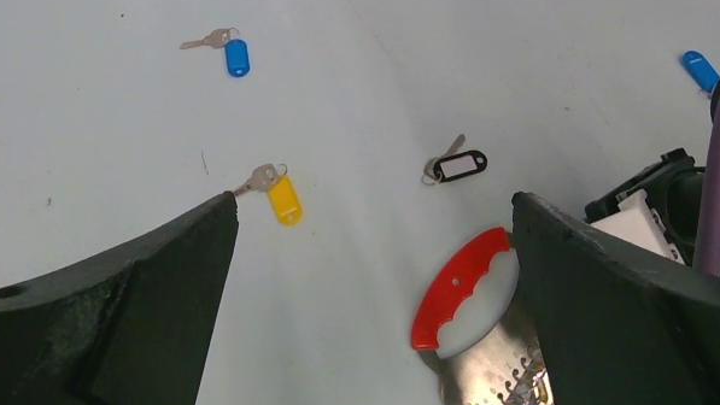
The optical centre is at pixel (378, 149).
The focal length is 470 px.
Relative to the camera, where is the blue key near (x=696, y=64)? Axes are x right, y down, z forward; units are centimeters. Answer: [30.4, -8.1, 44.5]
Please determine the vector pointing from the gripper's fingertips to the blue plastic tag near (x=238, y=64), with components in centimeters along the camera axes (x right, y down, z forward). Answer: [-13.7, -10.2, 31.7]
